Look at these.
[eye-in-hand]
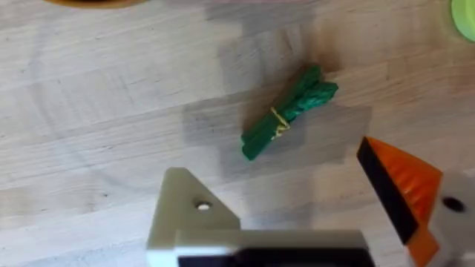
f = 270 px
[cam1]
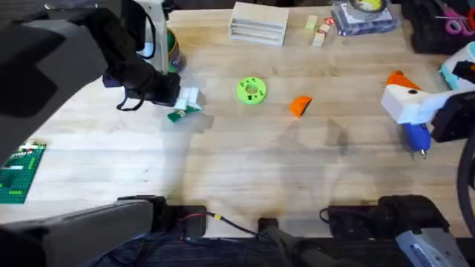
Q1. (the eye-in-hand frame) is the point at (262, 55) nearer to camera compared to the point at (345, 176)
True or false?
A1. True

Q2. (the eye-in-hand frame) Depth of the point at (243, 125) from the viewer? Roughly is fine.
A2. 259 millimetres

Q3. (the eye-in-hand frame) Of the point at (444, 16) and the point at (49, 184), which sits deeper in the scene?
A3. The point at (49, 184)

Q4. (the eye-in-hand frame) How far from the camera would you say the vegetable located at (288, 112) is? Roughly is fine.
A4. 234 millimetres

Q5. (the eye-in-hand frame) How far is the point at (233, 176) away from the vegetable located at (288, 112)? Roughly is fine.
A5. 91 millimetres

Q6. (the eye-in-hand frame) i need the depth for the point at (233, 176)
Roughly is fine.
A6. 279 millimetres

